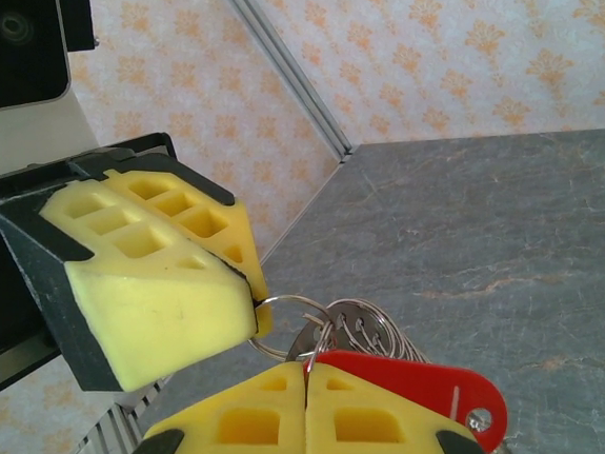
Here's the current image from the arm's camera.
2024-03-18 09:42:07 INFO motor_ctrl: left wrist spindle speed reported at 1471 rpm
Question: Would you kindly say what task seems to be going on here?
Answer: Two robot grippers seem to be handling a bunch of metal rings together, perhaps passing it from one to the other.

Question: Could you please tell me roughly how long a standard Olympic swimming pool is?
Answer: 50 metres

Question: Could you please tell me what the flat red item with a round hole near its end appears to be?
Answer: It appears to be a red plastic key tag.

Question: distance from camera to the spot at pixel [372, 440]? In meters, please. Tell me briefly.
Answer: Approximately 0.072 m.

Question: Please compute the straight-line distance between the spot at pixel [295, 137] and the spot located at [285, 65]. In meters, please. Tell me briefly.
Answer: Roughly 0.153 m.

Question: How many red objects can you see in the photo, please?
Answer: There is one red object.

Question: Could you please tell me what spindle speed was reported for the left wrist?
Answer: The reported spindle speed was 1471 rpm.

